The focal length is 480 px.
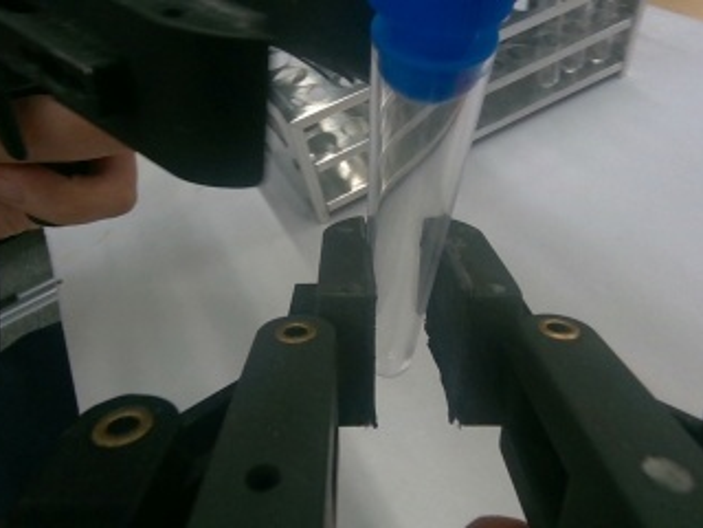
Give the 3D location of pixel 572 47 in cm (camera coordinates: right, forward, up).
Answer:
(13.7, 29.2, 13.5)

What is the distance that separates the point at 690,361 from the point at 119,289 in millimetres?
296

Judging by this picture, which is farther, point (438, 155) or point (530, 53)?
point (530, 53)

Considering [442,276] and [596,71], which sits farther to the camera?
[596,71]

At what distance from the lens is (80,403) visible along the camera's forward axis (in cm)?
24.0

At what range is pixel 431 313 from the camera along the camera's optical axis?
96 millimetres

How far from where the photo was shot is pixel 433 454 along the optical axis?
0.19 m

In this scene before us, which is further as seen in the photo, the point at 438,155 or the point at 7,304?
the point at 7,304

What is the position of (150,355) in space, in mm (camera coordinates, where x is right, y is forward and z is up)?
(-105, 251, -48)

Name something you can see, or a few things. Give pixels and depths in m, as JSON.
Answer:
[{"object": "blue cap", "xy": [436, 56], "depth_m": 0.050}]

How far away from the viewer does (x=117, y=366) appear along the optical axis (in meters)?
0.25

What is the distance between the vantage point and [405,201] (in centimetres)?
6.9

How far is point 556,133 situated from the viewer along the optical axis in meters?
0.30

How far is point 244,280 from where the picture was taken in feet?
0.89

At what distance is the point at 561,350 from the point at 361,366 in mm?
31

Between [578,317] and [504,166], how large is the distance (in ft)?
0.37

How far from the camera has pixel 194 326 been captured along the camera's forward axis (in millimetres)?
258

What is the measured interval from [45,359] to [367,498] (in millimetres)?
236
